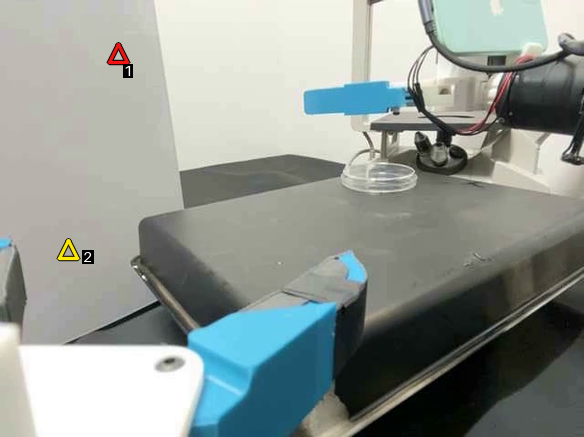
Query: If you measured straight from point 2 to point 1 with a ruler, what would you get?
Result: 19.4 cm
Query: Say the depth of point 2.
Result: 40.2 cm
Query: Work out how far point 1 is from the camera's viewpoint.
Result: 39.3 cm
